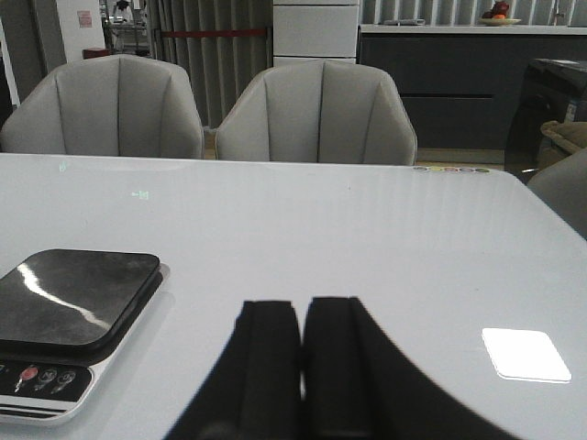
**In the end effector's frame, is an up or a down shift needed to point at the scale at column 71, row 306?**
down

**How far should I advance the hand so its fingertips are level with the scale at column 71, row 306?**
23.1 centimetres

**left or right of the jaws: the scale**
left

